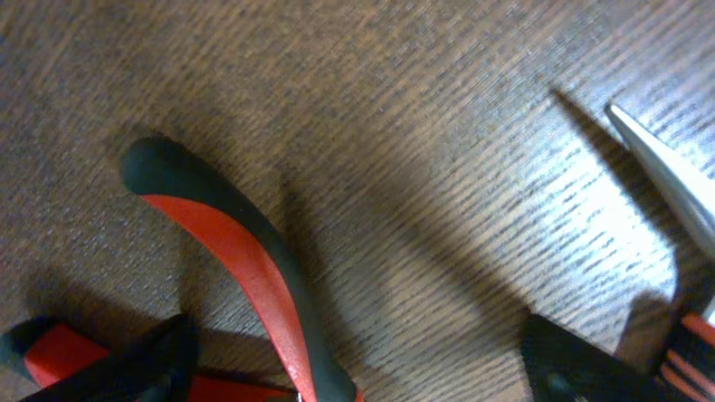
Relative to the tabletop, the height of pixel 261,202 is 0 cm.
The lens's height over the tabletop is 8 cm.
